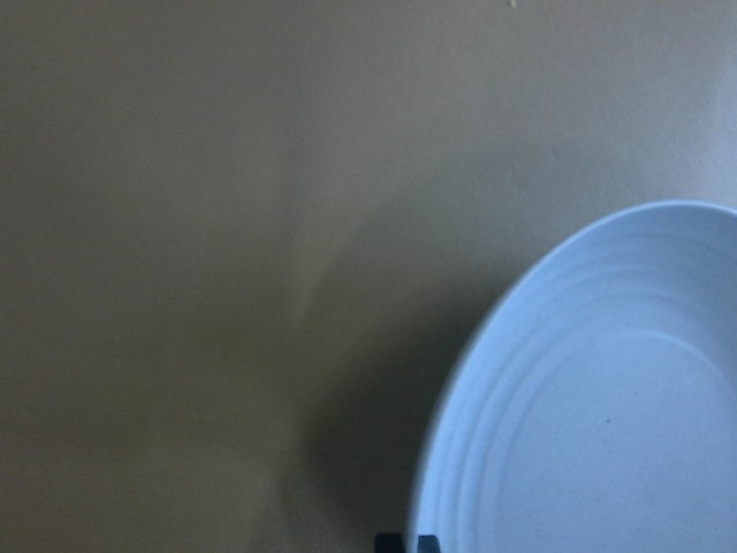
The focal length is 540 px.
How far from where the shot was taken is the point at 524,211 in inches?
8.71

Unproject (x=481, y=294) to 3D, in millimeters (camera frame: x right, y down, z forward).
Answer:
(45, 6, 216)

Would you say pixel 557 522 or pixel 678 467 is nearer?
pixel 557 522

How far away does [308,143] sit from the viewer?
19.4 centimetres

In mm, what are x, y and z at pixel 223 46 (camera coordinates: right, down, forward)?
(-50, -80, 184)

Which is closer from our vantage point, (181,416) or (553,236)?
(181,416)

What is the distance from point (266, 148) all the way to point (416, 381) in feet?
0.34

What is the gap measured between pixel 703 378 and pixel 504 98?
0.15 metres

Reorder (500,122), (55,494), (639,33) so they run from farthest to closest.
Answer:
(639,33) → (500,122) → (55,494)

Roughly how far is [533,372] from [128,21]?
186mm

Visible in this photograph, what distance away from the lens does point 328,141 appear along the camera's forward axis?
19.6cm

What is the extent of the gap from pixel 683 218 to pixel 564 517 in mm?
122

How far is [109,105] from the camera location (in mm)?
172

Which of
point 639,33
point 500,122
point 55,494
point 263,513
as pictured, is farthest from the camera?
point 639,33

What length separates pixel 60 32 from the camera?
168 millimetres

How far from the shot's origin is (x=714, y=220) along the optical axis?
0.20 meters

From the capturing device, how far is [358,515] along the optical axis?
19.9 cm

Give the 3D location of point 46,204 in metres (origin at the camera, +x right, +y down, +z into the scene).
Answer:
(-0.100, -0.023, 0.166)

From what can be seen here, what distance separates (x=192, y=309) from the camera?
0.589 ft

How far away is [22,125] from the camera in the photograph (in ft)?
0.54

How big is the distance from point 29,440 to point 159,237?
74 millimetres

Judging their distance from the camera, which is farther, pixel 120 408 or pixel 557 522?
pixel 557 522

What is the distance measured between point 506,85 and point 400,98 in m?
0.05
